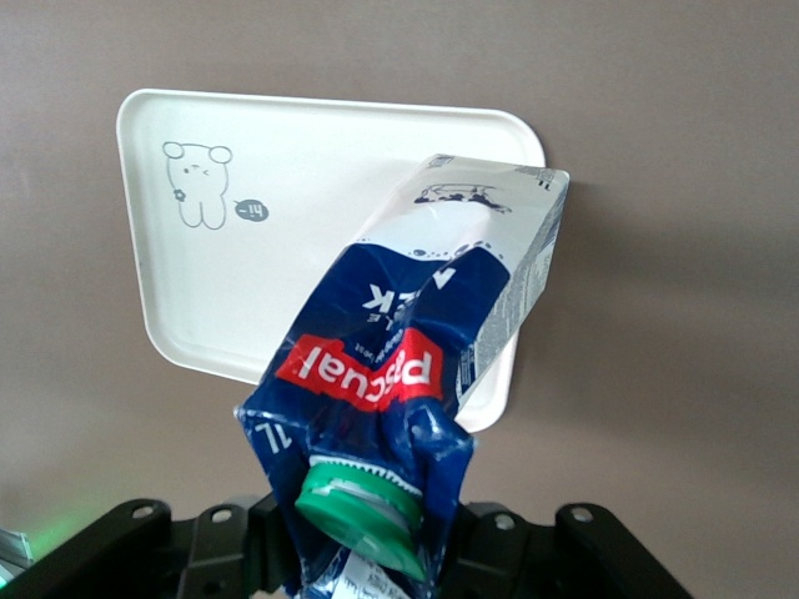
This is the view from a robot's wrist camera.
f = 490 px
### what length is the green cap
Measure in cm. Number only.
2.5

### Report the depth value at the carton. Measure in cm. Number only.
10.3

